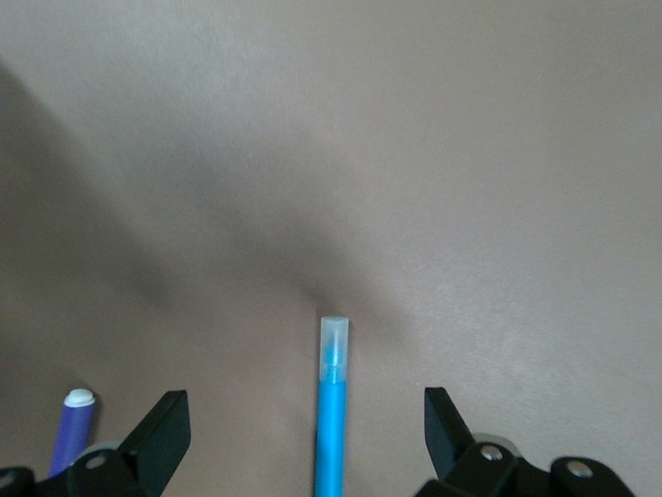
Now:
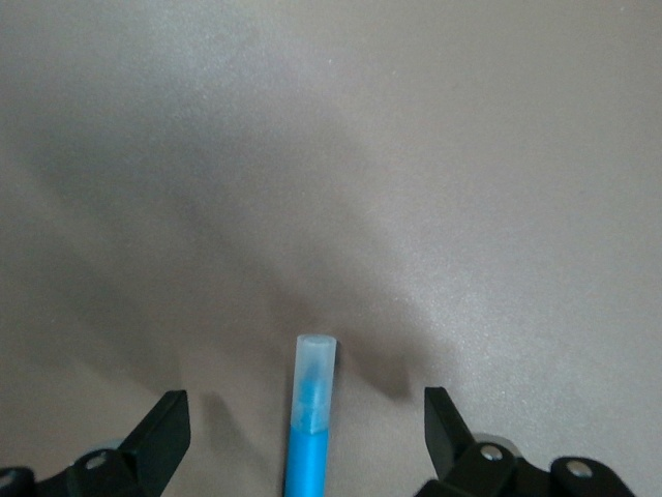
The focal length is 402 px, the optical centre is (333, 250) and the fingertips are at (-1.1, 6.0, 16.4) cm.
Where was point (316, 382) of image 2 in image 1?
[336, 348]
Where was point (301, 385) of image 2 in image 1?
[325, 351]
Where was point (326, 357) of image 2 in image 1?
[342, 331]
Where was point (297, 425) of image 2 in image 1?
[323, 378]
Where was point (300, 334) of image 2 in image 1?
[322, 316]
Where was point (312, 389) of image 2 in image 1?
[333, 353]
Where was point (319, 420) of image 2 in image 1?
[339, 374]
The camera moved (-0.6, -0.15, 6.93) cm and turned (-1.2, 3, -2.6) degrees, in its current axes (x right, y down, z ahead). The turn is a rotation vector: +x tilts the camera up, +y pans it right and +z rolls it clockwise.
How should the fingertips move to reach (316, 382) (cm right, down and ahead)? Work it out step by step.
In image 1: (336, 348)
Lens distortion: small
Without the rotation = (336, 348) rotated by (1.2, -3, 2.6) degrees = (311, 339)
Disparity in y = 339 - 382 = -43 px
Pixels from centre = 339 - 250 = 89 px
Depth = (focal length * move down - pixels from centre * move ahead) / disparity = (402 * (-0.15) - 89 * 6.93) / (-43) = (-60.3 - 616.77) / (-43) = -677.07 / (-43) = 15.7 cm
Right of the camera = (x - centre x) * depth / focal length = (316 - 333) * 15.7 / 402 = -0.7 cm
Down from the camera = (y - centre y) * depth / focal length = (382 - 250) * 15.7 / 402 = 5.2 cm
From the fingertips = (right, down, depth) - fingertips = (-0.7, 5.2, 15.7) - (-1.1, 6.0, 16.4) = (0.4, -0.8, -0.7) cm
Would closing now pinch that exact spot? yes
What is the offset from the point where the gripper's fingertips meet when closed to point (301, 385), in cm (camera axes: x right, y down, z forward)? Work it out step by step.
In image 1: (325, 351)
Lens distortion: small
Without the rotation = (325, 351) rotated by (1.2, -3, 2.6) degrees = (300, 341)
Disparity in y = 341 - 385 = -44 px
Pixels from centre = 341 - 250 = 91 px
Depth = (focal length * move down - pixels from centre * move ahead) / disparity = (402 * (-0.15) - 91 * 6.93) / (-44) = (-60.3 - 630.63) / (-44) = -690.93 / (-44) = 15.7 cm
Right of the camera = (x - centre x) * depth / focal length = (301 - 333) * 15.7 / 402 = -1.2 cm
Down from the camera = (y - centre y) * depth / focal length = (385 - 250) * 15.7 / 402 = 5.3 cm
From the fingertips = (right, down, depth) - fingertips = (-1.2, 5.3, 15.7) - (-1.1, 6.0, 16.4) = (-0.1, -0.7, -0.7) cm
Would closing now pinch that exact spot? yes
